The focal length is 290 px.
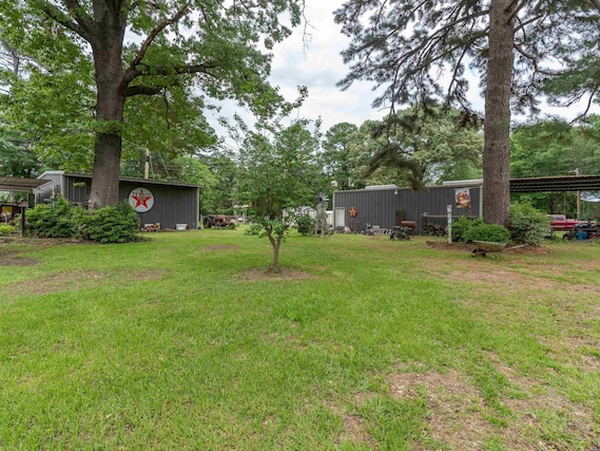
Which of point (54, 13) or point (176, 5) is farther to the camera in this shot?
point (176, 5)

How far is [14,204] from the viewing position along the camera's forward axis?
1421 centimetres

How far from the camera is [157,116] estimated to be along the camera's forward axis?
37.6 ft

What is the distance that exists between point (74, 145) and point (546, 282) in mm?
14152

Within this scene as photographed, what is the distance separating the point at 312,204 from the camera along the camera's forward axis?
17.6 feet

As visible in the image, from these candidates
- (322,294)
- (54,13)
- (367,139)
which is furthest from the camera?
(367,139)

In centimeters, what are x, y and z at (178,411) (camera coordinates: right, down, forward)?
(-71, 109, 172)

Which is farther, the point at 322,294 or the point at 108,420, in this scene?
the point at 322,294

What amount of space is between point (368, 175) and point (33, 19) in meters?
11.8

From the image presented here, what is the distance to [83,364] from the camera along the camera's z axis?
2.21 m

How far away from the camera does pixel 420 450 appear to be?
147 centimetres

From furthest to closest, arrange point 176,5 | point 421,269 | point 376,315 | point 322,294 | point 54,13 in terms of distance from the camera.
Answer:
point 176,5 > point 54,13 > point 421,269 > point 322,294 > point 376,315

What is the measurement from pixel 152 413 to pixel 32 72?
13.0m

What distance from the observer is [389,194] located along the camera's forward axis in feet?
52.8

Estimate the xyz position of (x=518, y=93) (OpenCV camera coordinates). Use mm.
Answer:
(7799, -4706, 10273)

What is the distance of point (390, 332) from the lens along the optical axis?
2.83 meters

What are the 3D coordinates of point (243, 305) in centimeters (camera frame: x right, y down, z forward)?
(-70, 98, 357)

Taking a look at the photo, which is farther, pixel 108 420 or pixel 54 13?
pixel 54 13

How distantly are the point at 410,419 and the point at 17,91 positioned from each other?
1306 cm

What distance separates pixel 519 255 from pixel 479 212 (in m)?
4.99

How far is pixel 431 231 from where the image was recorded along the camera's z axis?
14.3 meters

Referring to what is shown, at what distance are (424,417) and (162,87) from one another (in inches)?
446

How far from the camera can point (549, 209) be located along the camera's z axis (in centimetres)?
2812
